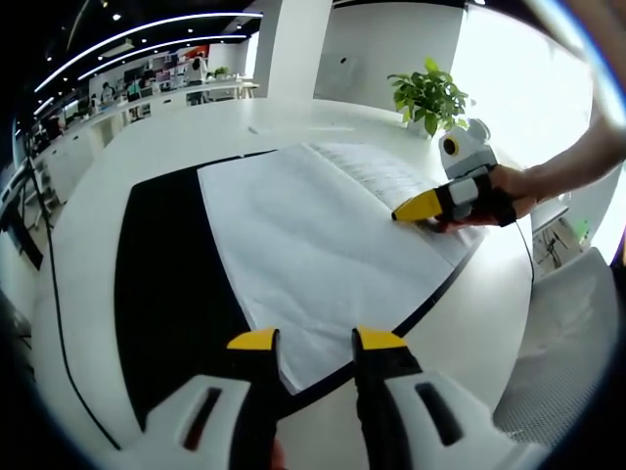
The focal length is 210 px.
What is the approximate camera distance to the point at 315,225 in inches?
7.87

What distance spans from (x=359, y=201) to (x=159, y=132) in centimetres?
56.0

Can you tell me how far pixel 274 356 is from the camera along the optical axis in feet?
0.273

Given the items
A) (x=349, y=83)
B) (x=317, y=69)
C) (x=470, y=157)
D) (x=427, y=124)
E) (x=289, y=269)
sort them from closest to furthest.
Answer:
(x=289, y=269)
(x=470, y=157)
(x=427, y=124)
(x=317, y=69)
(x=349, y=83)

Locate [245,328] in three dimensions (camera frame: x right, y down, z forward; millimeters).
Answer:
(-46, 62, 122)

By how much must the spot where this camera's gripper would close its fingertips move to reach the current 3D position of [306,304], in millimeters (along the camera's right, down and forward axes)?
(-10, -9, 26)

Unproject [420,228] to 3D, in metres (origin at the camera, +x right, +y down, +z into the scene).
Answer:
(0.120, -0.007, 0.215)

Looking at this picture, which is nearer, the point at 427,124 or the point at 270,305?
the point at 270,305

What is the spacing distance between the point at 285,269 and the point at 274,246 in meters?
0.026

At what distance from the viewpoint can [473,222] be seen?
0.203m

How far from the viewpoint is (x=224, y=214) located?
0.643 feet

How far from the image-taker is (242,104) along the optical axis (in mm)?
674

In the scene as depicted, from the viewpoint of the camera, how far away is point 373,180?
0.276 meters

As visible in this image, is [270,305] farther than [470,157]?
No

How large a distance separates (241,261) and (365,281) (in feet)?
0.334

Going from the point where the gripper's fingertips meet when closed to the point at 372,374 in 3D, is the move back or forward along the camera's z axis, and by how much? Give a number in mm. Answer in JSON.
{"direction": "back", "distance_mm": 56}

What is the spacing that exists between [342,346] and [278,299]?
56 mm

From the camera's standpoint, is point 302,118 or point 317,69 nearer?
point 302,118

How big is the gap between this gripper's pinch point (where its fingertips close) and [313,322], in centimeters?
1.7

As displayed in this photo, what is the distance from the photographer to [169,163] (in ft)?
0.881

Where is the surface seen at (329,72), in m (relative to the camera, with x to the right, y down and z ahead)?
(0.224, -2.704, 2.668)

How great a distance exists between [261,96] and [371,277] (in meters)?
3.024

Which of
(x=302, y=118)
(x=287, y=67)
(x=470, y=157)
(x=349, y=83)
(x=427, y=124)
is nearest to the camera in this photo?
(x=470, y=157)

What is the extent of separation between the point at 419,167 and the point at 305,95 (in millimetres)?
2901

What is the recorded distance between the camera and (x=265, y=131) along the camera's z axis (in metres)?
0.409

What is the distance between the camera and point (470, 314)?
0.490ft

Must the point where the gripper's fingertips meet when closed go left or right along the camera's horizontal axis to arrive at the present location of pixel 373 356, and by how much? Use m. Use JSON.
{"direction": "right", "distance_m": 0.020}
